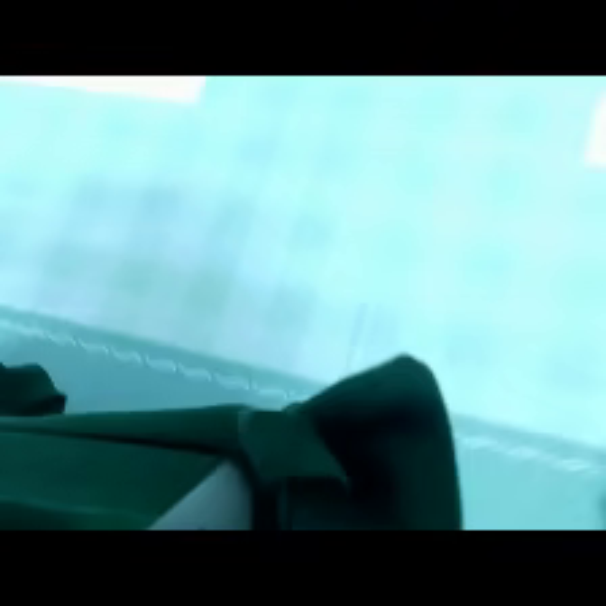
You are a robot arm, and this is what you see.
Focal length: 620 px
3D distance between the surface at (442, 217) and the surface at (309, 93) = 18.7 centimetres
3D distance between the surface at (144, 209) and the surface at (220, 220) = 7.9 centimetres
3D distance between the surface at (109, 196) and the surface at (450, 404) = 38.3 centimetres
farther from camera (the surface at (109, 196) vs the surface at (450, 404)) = The surface at (109, 196)
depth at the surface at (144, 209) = 61.1 centimetres
